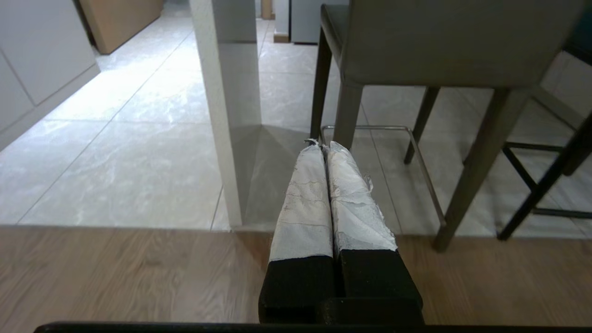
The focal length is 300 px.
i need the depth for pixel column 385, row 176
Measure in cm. 114.5
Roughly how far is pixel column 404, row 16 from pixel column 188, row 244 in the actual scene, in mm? 790
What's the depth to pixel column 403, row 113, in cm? 150.5
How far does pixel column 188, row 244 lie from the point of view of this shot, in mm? 886
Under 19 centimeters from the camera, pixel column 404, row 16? no
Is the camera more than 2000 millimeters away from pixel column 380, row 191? no
